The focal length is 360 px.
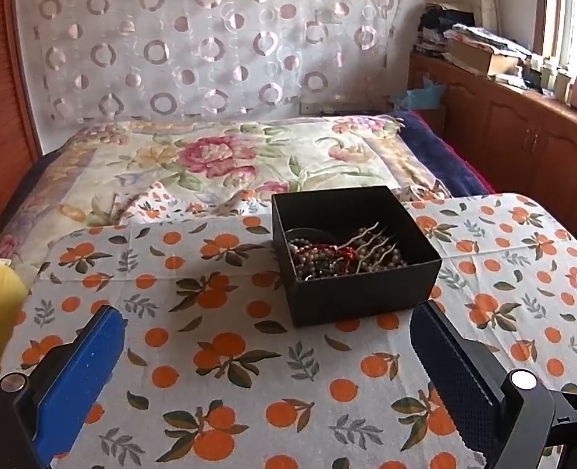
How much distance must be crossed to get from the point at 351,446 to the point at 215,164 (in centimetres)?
102.9

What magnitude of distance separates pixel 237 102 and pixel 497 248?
195.1 centimetres

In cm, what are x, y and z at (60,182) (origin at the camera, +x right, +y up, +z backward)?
(-68.1, 14.5, -90.6)

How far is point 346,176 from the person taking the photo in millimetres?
1073

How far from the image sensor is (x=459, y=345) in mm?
80

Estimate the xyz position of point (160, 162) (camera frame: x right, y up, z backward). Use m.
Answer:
(-0.430, 0.238, -1.132)

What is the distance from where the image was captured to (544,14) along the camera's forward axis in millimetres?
1294

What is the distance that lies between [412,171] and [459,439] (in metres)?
1.029

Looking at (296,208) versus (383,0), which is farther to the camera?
(383,0)

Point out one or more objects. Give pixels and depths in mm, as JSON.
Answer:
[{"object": "square black cardboard box", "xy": [356, 255], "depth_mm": 337}, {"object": "floral bedspread", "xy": [223, 159], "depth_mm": 1153}]

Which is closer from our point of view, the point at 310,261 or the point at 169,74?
the point at 310,261

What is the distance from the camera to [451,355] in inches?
3.20

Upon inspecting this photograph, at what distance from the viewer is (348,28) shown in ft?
6.183

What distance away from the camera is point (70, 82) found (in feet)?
5.669

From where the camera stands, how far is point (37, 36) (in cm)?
149.0

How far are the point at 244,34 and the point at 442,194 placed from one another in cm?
151.5

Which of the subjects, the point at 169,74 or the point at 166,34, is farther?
the point at 169,74

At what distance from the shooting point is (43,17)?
4.706 ft
